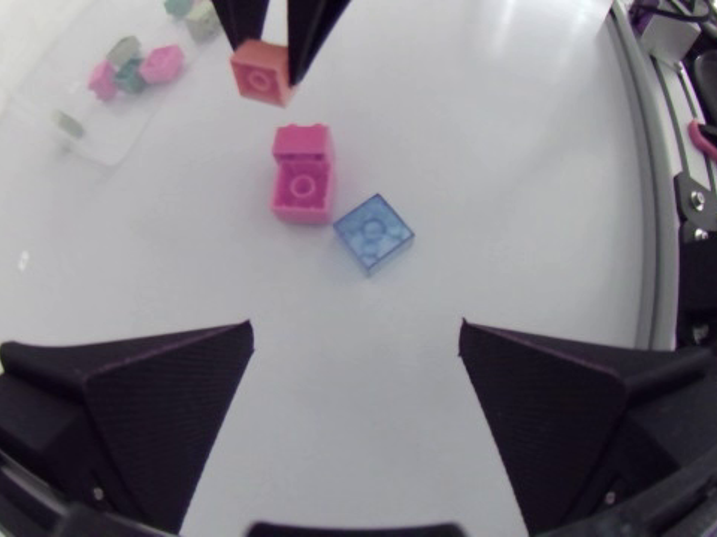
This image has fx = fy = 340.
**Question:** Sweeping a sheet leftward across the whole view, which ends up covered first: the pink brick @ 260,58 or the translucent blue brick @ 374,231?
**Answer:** the translucent blue brick

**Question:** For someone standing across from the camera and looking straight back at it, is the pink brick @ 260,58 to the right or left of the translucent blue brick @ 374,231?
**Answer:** right

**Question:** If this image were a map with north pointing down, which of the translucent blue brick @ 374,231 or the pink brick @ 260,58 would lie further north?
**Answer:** the translucent blue brick

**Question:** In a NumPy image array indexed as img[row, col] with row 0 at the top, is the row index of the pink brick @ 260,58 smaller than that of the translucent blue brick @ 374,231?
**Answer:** yes

